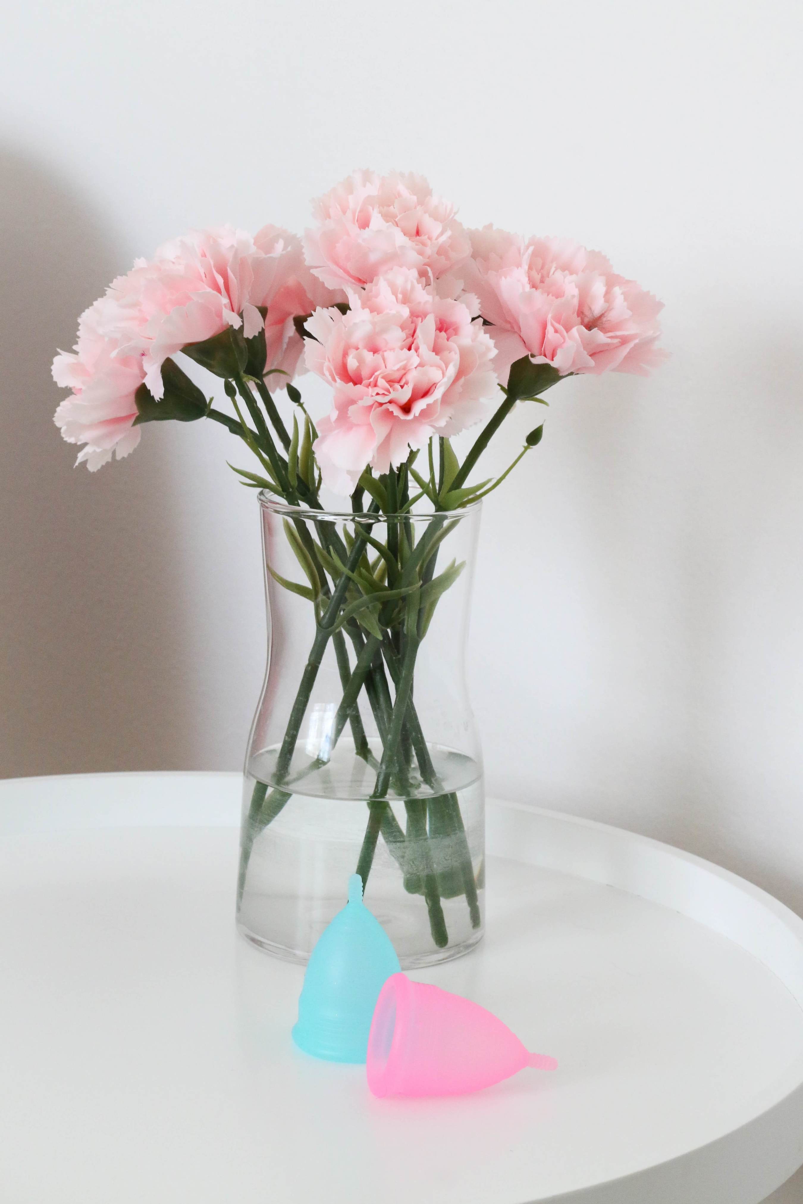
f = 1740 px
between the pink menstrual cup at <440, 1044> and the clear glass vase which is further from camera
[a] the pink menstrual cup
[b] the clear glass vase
[b]
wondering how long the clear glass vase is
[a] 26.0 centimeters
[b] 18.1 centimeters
[b]
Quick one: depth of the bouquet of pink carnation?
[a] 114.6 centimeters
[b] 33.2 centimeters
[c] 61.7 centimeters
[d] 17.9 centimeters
[c]
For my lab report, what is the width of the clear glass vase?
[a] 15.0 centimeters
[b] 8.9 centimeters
[b]
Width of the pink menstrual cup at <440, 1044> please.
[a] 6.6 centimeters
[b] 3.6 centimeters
[b]
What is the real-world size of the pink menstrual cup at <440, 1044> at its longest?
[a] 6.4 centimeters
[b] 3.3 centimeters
[a]
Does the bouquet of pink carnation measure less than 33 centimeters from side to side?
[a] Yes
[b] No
[a]
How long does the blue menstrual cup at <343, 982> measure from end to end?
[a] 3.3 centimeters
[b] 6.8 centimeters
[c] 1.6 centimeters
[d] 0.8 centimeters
[b]
